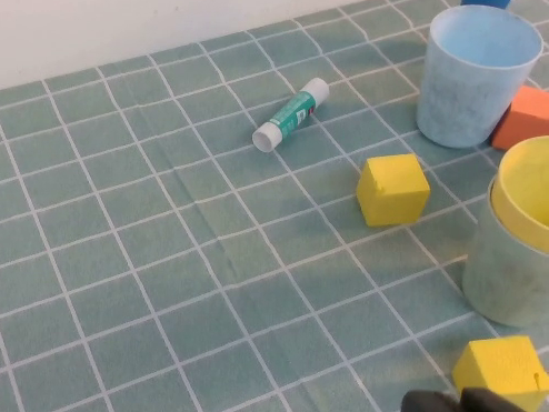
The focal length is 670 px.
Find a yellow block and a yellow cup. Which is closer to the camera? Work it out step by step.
Yellow block: pixel (391, 189), depth ≈ 45.4 cm
Yellow cup: pixel (520, 191), depth ≈ 40.4 cm
Compare the depths: 40.4 < 45.4
Closer to the camera: yellow cup
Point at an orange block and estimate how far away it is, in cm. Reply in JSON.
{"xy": [525, 121], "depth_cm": 50.4}
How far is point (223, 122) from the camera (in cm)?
55.1
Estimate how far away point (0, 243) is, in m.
0.48
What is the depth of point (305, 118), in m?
0.55
